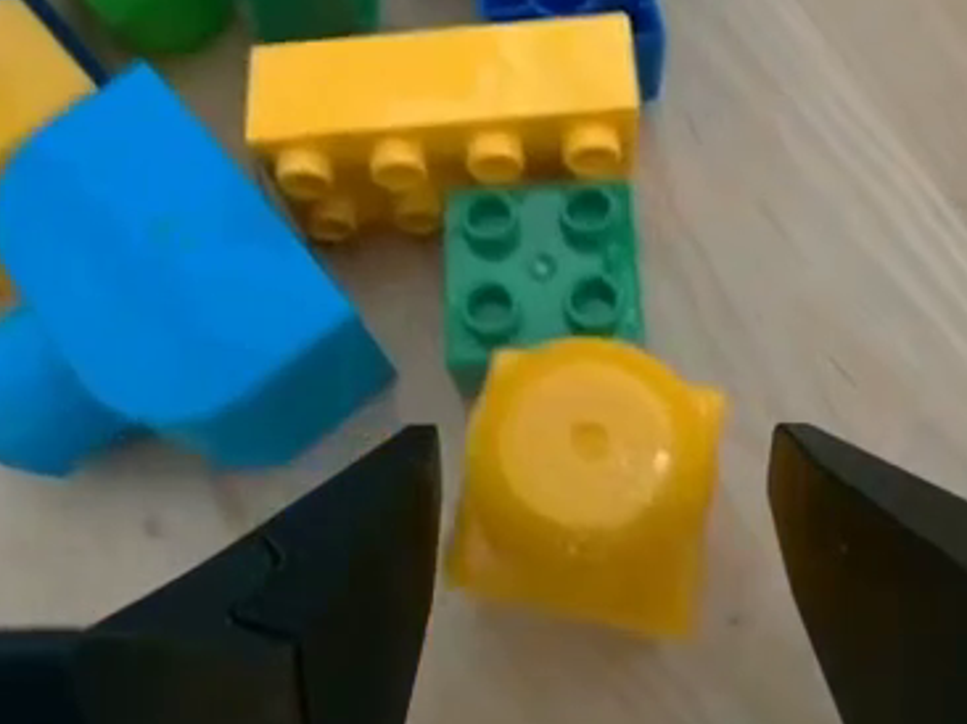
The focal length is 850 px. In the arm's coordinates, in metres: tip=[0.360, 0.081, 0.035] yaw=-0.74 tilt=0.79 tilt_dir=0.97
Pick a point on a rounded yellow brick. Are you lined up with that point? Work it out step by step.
Rounded yellow brick: at (582, 479)
Going straight down, the gripper lands at: (604, 456)
Offset right in the picture ~ -0.002 m
Offset up in the picture ~ -0.006 m
Picture right, in the arm's axes = (cos(yaw), sin(yaw)) = (cos(-0.74), sin(-0.74)) = (0.738, -0.674)
Picture up, in the arm's axes = (-sin(yaw), cos(yaw)) = (0.674, 0.738)
Move = offset right * picture right + offset up * picture up = -0.002 * (0.738, -0.674) + (-0.006) * (0.674, 0.738) = (-0.006, -0.003) m
Goal = tip + move = (0.360, 0.081) + (-0.006, -0.003) = (0.354, 0.078) m
Distance to move = sqrt((-0.006)**2 + (-0.003)**2) = 0.007 m
Lined up (within 0.02 m)? 0.007 < 0.02, so yes
